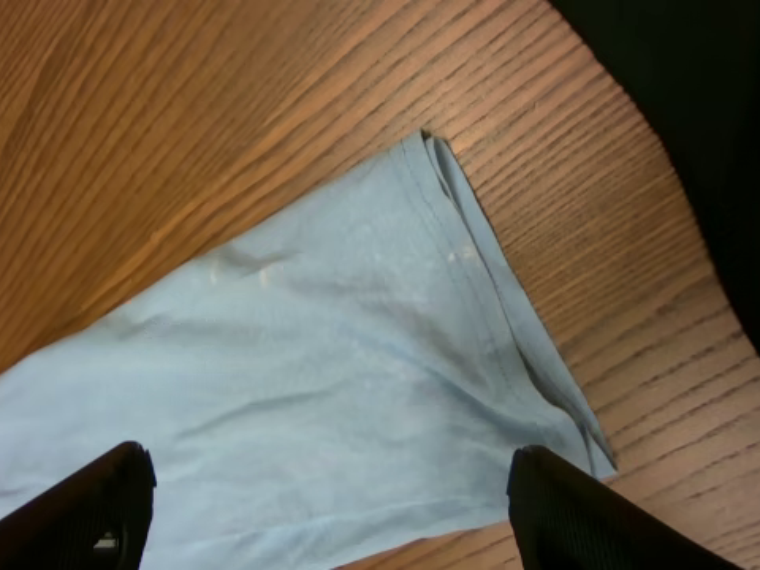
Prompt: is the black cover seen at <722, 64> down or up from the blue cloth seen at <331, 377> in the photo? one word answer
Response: up

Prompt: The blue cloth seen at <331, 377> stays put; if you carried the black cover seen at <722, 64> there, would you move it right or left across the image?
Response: left

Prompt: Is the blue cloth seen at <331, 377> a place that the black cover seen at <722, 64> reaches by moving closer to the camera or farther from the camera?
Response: farther

